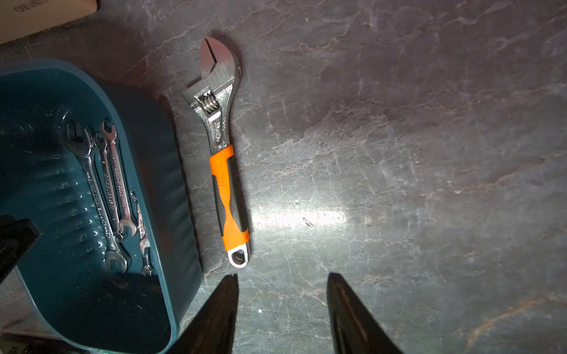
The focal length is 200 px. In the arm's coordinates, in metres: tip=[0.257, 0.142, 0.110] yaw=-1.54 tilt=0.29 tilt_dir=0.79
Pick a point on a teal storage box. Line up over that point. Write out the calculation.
Teal storage box: pixel (111, 311)
Going straight down, the gripper lands at: (302, 203)
Gap right in the picture ≈ -0.215 m
Gap up in the picture ≈ -0.130 m
Picture right, in the arm's axes = (cos(yaw), sin(yaw)) = (cos(-1.54), sin(-1.54)) = (0.031, -1.000)
Picture up, in the arm's axes = (-sin(yaw), cos(yaw)) = (1.000, 0.031)
Move = gap right × picture right + gap up × picture up = -0.215 × (0.031, -1.000) + (-0.130) × (1.000, 0.031) = (-0.137, 0.211) m
Target = tip + move = (0.257, 0.142) + (-0.137, 0.211) = (0.120, 0.353) m
Distance to move = √((-0.137)² + 0.211²) = 0.252 m
Lined up to begin with (within 0.02 m)? 0.252 ≥ 0.02, so no
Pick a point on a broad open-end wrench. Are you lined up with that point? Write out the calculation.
Broad open-end wrench: pixel (79, 144)
Going straight down, the gripper lands at: (302, 203)
Gap right in the picture ≈ -0.244 m
Gap up in the picture ≈ 0.048 m
Picture right, in the arm's axes = (cos(yaw), sin(yaw)) = (cos(-1.54), sin(-1.54)) = (0.031, -1.000)
Picture up, in the arm's axes = (-sin(yaw), cos(yaw)) = (1.000, 0.031)
Move = gap right × picture right + gap up × picture up = -0.244 × (0.031, -1.000) + 0.048 × (1.000, 0.031) = (0.040, 0.245) m
Target = tip + move = (0.257, 0.142) + (0.040, 0.245) = (0.297, 0.387) m
Distance to move = √(0.040² + 0.245²) = 0.248 m
Lined up (within 0.02 m)? 0.248 ≥ 0.02, so no
